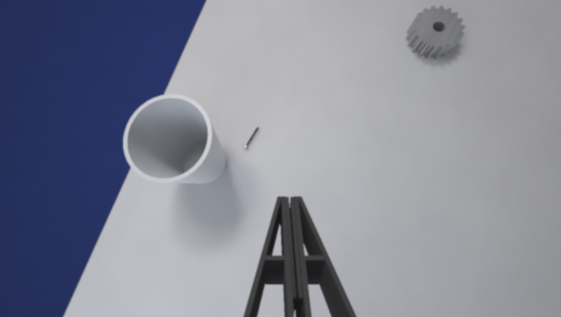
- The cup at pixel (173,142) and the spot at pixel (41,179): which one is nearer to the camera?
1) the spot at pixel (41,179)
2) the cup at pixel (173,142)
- 2
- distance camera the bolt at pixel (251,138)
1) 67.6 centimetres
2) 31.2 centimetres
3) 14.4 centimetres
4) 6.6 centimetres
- 2
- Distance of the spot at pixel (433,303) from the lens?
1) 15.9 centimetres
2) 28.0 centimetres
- 2
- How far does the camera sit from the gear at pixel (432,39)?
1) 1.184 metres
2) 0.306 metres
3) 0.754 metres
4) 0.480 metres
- 2
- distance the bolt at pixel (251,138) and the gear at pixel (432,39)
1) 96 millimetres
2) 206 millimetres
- 2
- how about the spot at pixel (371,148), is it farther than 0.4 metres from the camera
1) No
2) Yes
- 1
